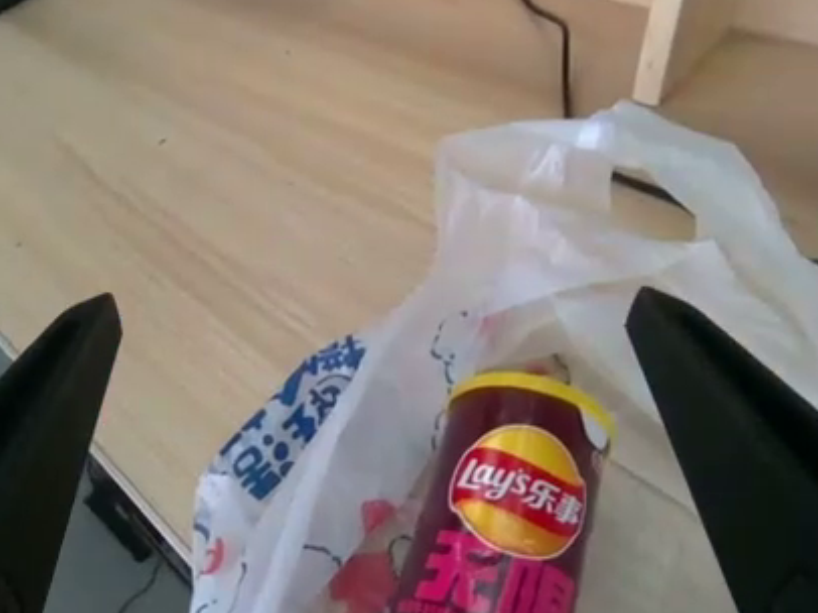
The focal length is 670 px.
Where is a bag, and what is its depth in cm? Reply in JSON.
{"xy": [540, 269], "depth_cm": 31.0}
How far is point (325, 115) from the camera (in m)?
0.496
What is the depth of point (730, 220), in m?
0.262
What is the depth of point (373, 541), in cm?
28.7
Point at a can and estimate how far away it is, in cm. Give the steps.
Location: (482, 603)
Edges: (420, 514), (582, 547)
Apparent size = √((582 − 420)² + (547 − 514)²) = 165 px
Actual size ≈ 5.7 cm
Depth = focal length × actual size / apparent size = 670 × 5.7 / 165 = 23.1 cm
